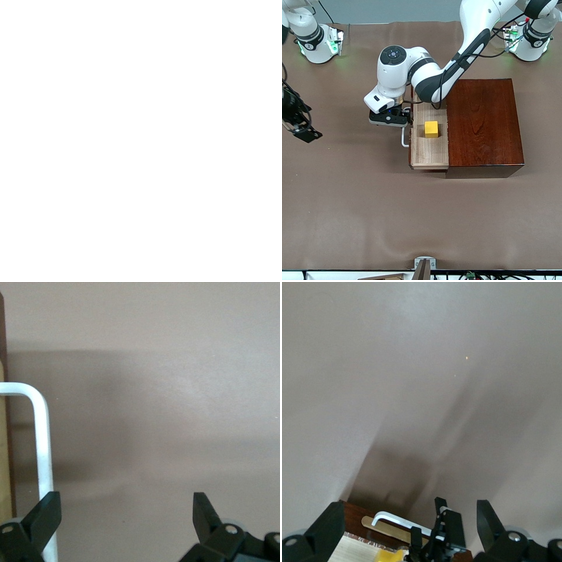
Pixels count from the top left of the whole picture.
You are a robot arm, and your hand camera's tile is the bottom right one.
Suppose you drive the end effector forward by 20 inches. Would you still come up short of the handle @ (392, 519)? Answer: No
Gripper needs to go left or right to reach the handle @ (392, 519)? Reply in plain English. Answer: Horizontally, the handle @ (392, 519) is offset from the gripper to the left.
